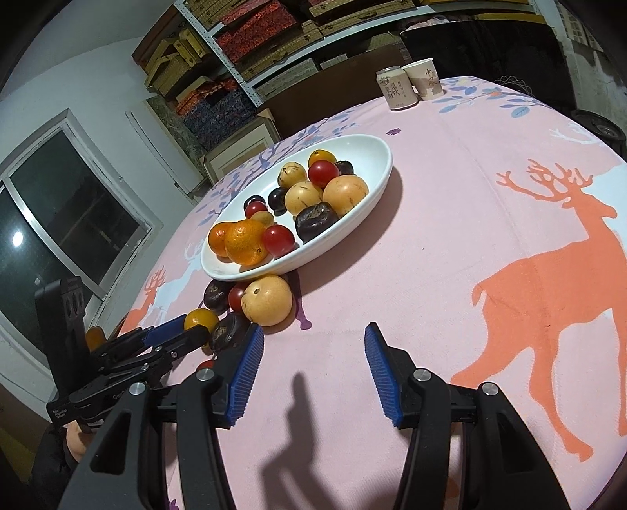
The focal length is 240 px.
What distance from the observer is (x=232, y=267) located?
26.1cm

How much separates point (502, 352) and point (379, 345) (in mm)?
70

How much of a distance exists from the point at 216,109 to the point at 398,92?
147.7 centimetres

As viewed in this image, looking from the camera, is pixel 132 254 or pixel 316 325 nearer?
pixel 316 325

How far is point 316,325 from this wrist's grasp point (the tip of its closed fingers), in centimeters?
4.2

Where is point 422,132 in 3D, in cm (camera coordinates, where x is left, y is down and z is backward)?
(-15.4, -19.5, -28.3)

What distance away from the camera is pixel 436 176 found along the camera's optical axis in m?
0.206

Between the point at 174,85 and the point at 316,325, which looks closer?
the point at 316,325

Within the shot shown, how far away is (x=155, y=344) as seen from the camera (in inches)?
7.75

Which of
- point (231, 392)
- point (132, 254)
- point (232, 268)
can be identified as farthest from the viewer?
point (132, 254)

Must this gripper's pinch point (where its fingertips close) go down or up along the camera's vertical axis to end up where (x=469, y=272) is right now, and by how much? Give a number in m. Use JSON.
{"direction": "up", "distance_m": 0.033}

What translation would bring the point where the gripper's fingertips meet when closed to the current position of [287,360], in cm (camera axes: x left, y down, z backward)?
(2.1, 3.0, -3.3)

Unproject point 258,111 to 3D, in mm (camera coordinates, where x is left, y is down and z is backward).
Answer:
(349, -953, -1220)

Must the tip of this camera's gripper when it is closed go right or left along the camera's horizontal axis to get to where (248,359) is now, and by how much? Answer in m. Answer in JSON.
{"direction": "left", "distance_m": 0.029}

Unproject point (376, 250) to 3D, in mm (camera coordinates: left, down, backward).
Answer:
(-49, -14, -188)

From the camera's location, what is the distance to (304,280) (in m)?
0.209

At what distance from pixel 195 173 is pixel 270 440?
71.78 inches

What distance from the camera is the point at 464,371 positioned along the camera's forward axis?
3.84 inches

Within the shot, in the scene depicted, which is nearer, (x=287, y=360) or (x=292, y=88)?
(x=287, y=360)

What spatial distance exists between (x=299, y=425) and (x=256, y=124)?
1506 millimetres

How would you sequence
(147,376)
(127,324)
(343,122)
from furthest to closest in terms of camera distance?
(343,122) → (127,324) → (147,376)

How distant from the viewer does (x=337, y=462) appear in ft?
0.321

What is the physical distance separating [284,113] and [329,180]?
127.2 cm

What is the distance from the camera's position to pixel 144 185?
3.901 ft

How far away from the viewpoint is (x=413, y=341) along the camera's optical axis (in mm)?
126

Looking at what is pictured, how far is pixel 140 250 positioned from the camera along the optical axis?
118.0cm

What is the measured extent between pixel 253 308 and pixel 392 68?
0.493 metres
